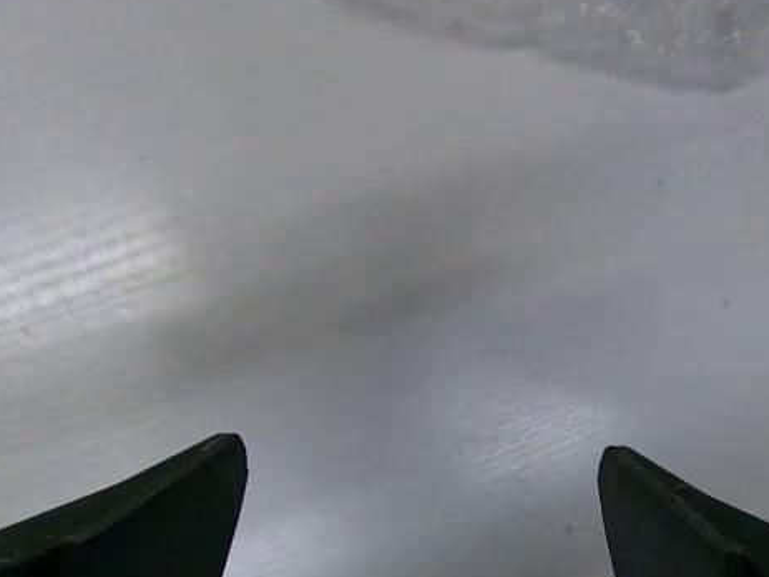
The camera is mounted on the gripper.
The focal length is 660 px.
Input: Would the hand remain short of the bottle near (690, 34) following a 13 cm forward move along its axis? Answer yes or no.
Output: Yes.
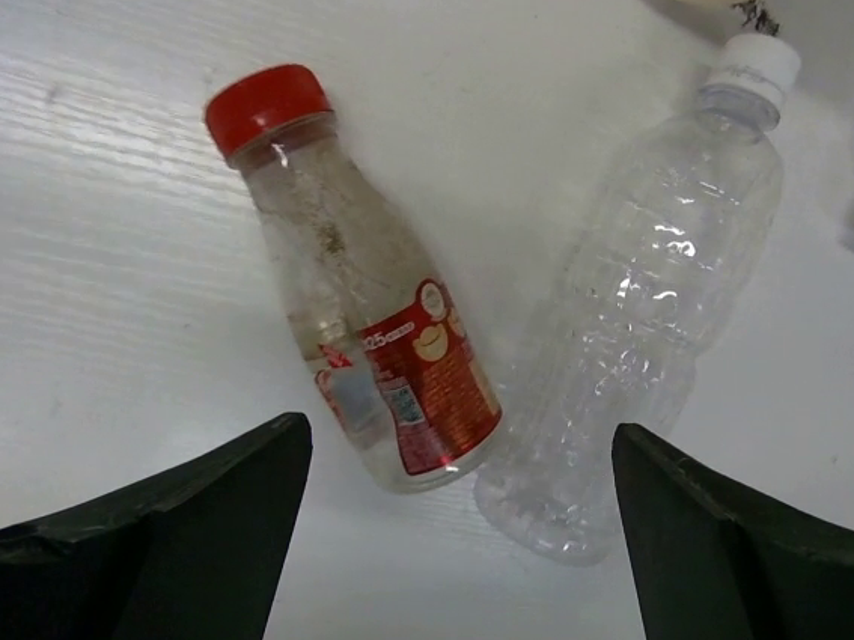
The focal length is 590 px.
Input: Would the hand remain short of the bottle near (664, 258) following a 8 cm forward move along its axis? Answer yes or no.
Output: Yes.
